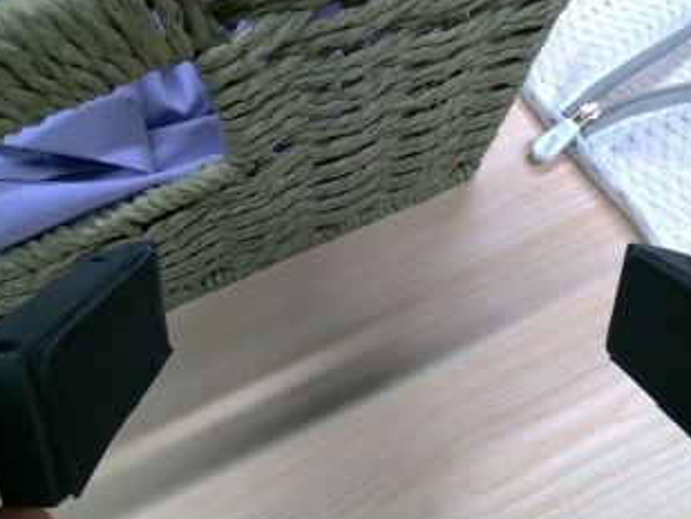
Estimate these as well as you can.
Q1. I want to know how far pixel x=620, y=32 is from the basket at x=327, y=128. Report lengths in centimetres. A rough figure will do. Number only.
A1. 16

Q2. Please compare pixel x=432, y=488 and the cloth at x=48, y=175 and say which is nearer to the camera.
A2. cloth at x=48, y=175

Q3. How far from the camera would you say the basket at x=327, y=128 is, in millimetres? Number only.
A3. 120

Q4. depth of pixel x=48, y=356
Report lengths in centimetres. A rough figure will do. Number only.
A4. 6

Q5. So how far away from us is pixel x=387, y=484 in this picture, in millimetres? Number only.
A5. 157

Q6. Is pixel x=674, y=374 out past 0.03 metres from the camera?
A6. Yes.

